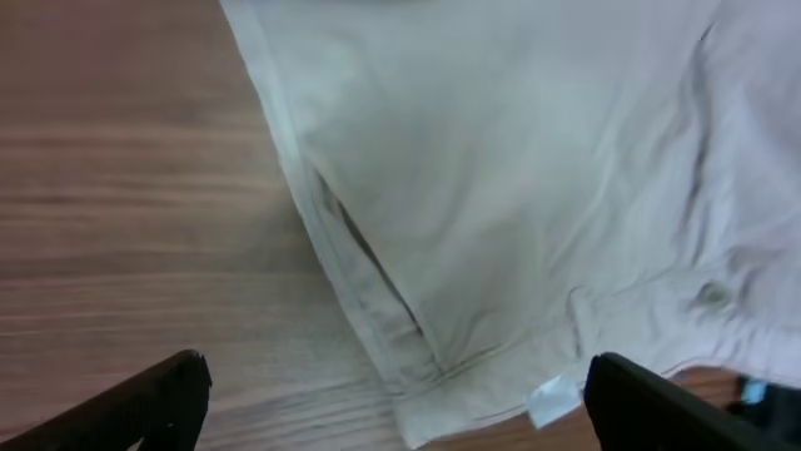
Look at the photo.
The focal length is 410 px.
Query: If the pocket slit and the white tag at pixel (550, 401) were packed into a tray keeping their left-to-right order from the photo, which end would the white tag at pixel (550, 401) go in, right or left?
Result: right
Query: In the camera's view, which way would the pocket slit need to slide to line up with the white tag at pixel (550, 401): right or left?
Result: right
